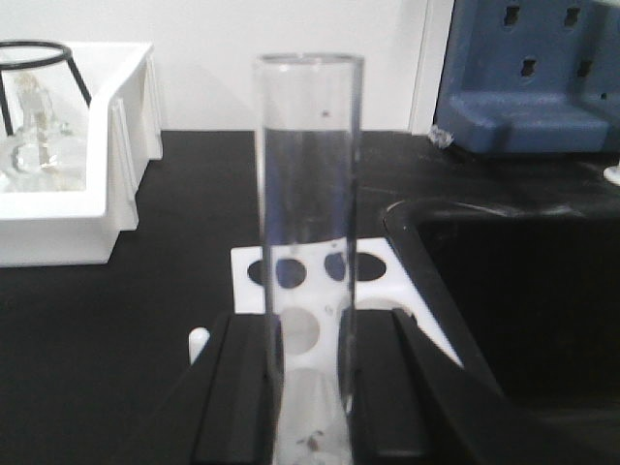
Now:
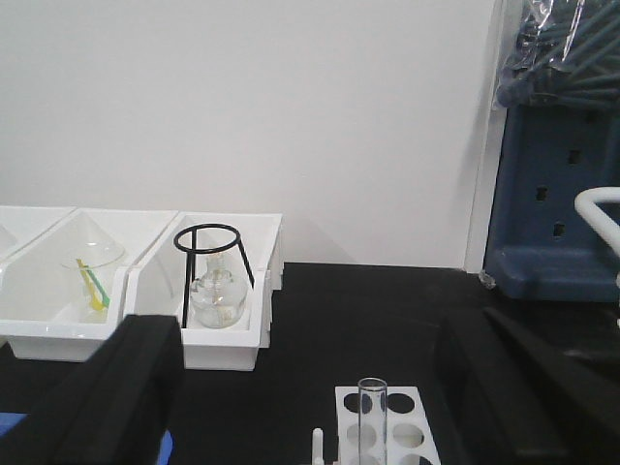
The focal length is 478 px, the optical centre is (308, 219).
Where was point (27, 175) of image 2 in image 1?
out of view
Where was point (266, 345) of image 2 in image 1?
[132, 225]
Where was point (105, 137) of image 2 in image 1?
out of view
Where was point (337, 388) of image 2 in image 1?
[234, 253]
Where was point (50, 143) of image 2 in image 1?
out of view
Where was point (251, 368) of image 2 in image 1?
[104, 259]
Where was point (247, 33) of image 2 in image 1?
out of view
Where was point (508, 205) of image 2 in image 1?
[469, 32]
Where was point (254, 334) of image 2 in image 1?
[95, 196]
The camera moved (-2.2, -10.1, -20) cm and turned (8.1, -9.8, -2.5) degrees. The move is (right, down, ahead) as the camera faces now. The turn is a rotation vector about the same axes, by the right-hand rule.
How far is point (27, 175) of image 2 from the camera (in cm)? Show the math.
In image 1: out of view, so can't triangulate
Estimated depth ~ 78.7 cm
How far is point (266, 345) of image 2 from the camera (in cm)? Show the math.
In image 1: (132, 225)
Lens distortion: small
Without the rotation = (132, 225) rotated by (-8.1, 9.8, 2.5) degrees = (217, 286)
Shift in y = 286 - 345 = -59 px
Pixels from centre = 286 - 219 = 67 px
Depth = (focal length * move down - pixels from centre * move ahead) / shift = (478 * (-10.1) - 67 * (-20)) / (-59) = (-4827.8 - (-1340)) / (-59) = -3487.8 / (-59) = 59.1 cm
